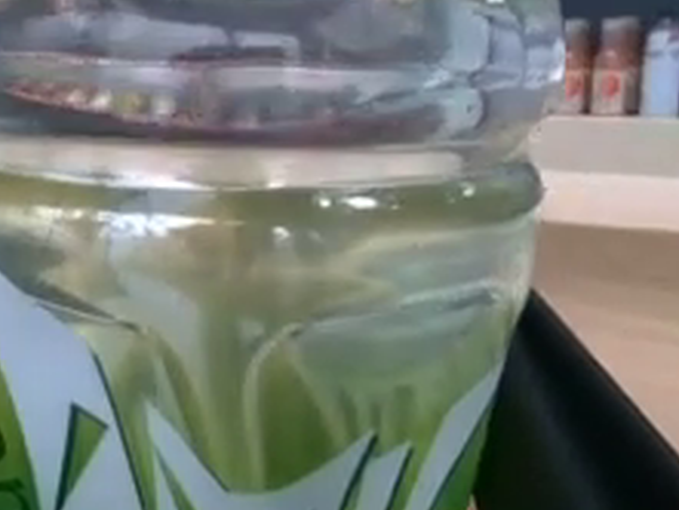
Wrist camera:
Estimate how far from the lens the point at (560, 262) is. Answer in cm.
~46 cm

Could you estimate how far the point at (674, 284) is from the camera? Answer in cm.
~44 cm

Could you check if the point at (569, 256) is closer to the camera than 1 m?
Yep

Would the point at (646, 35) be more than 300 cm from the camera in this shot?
Nope

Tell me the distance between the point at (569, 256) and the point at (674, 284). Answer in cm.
~4 cm

